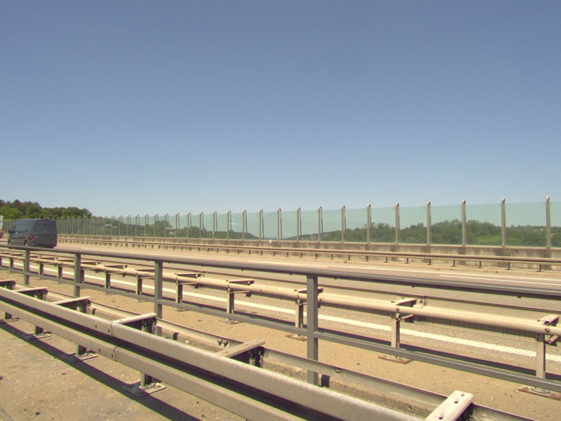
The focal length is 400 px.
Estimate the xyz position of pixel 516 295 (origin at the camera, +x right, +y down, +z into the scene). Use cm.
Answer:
(618, 217, 1043)

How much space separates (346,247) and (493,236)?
9.12 m

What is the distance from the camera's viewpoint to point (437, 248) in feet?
75.5

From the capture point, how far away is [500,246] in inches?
824

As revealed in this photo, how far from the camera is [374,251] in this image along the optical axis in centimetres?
2568

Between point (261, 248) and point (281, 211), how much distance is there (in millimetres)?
3246

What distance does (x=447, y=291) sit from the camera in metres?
11.1

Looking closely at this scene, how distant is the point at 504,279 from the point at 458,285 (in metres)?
4.04

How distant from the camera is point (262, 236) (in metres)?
32.7

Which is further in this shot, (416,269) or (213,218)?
(213,218)

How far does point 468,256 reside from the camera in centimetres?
2072

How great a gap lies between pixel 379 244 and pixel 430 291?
569 inches

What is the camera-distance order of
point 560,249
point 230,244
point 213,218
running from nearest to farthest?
point 560,249, point 230,244, point 213,218

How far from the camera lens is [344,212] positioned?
2742cm

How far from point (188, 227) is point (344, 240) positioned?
17959 mm

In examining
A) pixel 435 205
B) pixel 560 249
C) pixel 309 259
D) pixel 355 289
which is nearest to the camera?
pixel 355 289

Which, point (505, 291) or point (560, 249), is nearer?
point (505, 291)

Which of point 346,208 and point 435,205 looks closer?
point 435,205

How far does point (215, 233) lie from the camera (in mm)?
36759

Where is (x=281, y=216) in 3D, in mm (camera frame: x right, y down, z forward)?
(94, 445, 31392)

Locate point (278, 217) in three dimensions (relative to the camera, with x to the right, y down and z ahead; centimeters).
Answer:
(-14, 53, 3137)

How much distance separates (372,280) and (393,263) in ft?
31.7

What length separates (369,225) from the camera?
2613 cm
